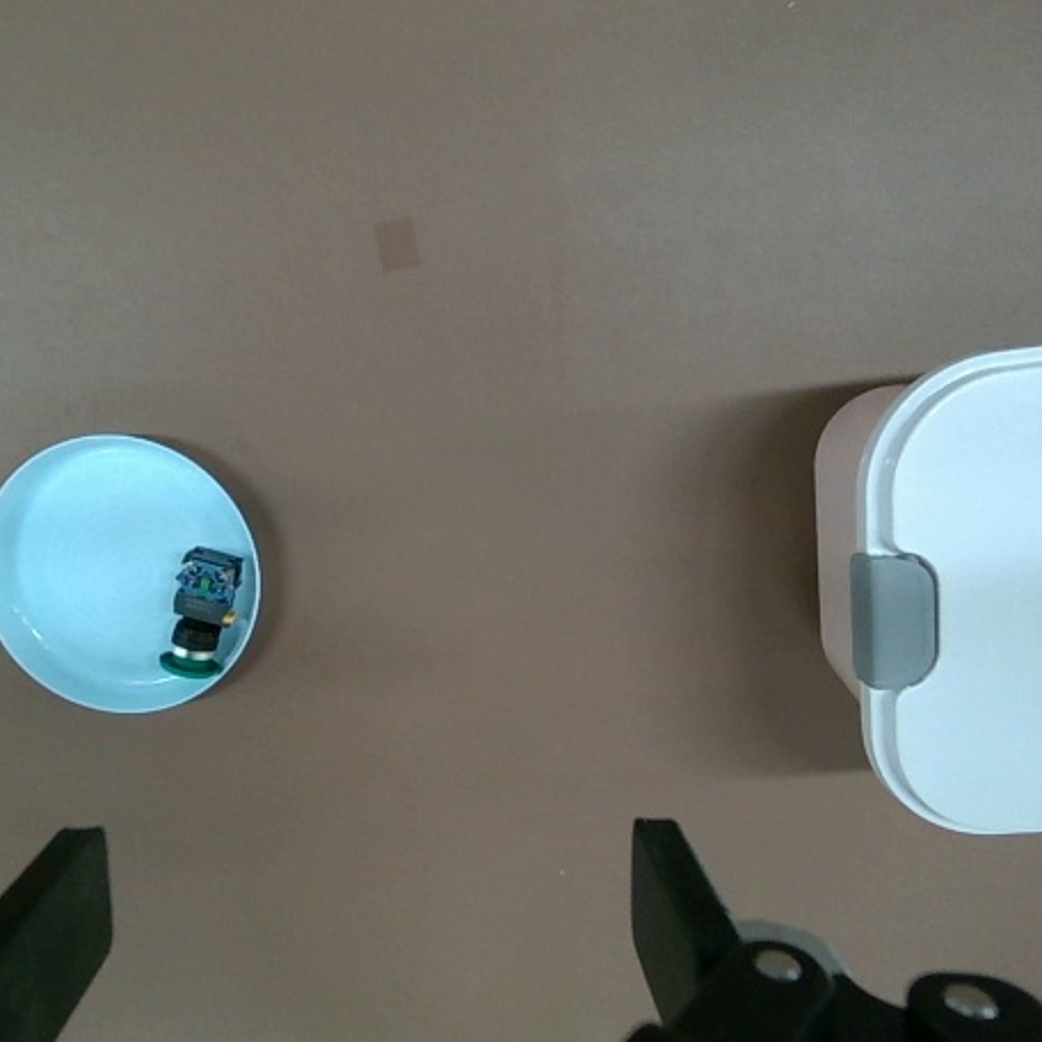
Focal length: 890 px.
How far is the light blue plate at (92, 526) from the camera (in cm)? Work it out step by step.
Real size ≈ 18.2 cm
Opposite edges: (118, 437), (118, 711)
Apparent size = 711 - 437 = 274 px
Distance from the camera = focal length * real size / apparent size = 890 * 18.2 / 274 = 59.1 cm
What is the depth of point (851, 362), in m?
0.54
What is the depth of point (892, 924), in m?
0.61
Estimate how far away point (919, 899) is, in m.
0.60
